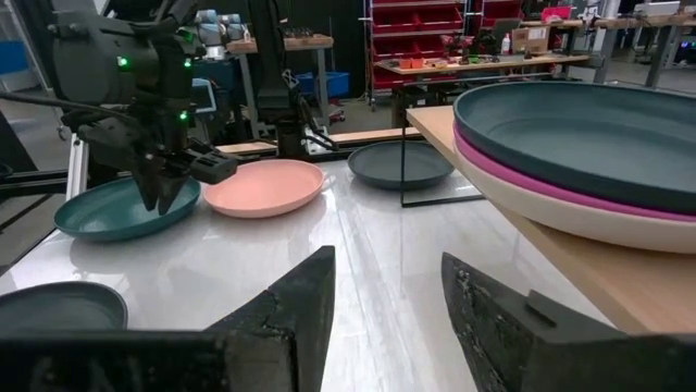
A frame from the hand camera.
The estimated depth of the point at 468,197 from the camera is 54.2 cm.
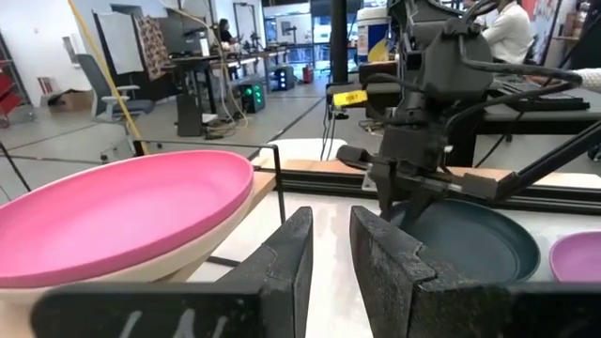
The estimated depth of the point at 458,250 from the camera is 39.9 cm.
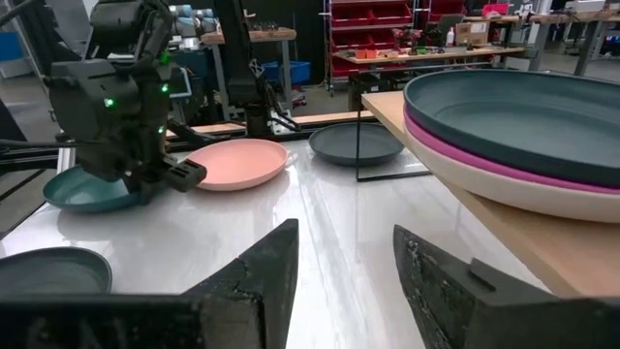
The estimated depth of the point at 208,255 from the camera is 38.7 cm.
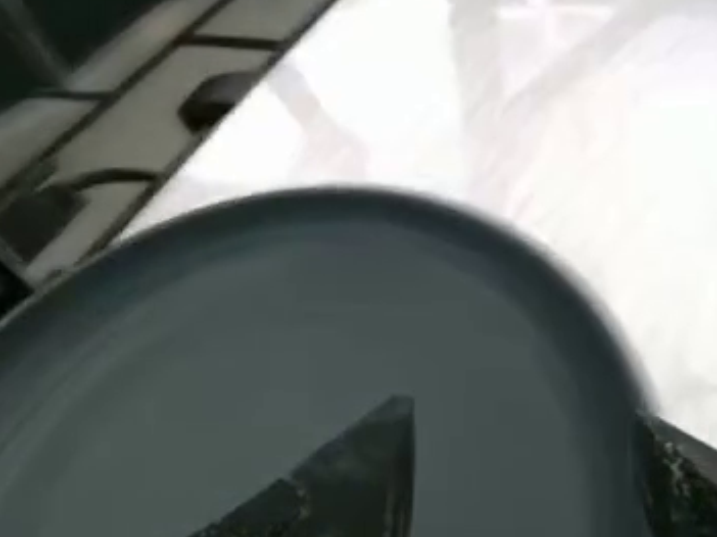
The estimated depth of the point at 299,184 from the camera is 29.0 cm.
